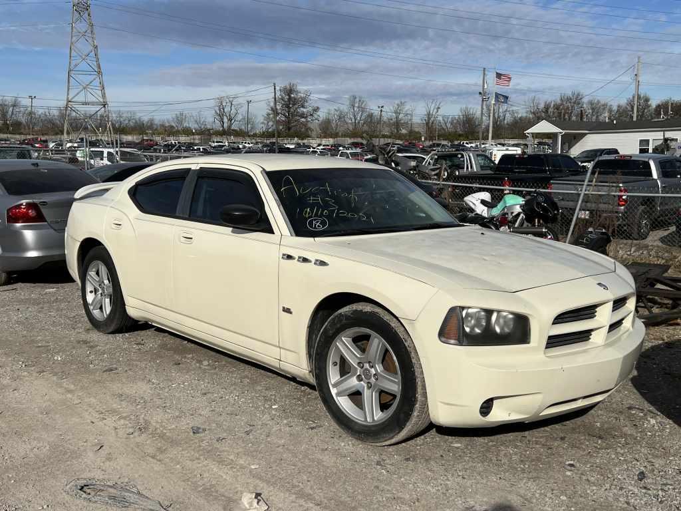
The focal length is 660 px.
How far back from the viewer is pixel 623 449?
12.8 feet

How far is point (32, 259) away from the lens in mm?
7918

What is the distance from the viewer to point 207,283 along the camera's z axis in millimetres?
4797

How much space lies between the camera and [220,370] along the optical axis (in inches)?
205

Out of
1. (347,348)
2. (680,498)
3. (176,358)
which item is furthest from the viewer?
(176,358)

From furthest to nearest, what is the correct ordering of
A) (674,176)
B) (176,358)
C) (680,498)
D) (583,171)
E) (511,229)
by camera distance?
(583,171), (674,176), (511,229), (176,358), (680,498)

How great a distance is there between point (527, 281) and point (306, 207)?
5.34 ft

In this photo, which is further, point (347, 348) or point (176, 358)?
point (176, 358)

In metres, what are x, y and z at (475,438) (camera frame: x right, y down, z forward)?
(0.82, 1.11, 4.04)

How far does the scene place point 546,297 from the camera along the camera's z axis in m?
3.59

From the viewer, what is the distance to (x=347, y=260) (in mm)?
3943

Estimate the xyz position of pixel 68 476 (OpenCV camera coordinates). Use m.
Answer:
(-1.45, 1.18, 3.55)

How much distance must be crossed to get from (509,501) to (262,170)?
8.96 ft

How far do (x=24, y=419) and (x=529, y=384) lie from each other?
10.4 ft

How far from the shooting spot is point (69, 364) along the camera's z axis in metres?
5.41

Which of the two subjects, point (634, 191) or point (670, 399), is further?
point (634, 191)

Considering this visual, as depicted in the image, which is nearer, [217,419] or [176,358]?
[217,419]

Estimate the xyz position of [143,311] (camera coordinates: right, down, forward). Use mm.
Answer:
(-1639, 469, 5539)

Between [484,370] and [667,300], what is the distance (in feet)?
16.8

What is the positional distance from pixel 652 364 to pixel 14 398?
16.1 ft

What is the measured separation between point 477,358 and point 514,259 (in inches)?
37.0

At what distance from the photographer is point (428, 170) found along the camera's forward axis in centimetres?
1477

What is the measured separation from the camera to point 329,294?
397cm
